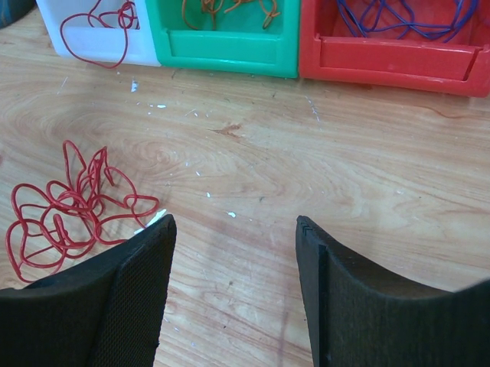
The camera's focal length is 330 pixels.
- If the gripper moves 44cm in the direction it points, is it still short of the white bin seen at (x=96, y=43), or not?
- No
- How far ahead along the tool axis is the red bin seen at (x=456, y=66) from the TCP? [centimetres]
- 9.9cm
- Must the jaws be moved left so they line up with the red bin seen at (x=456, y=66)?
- No
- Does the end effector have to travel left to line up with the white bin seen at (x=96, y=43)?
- Yes
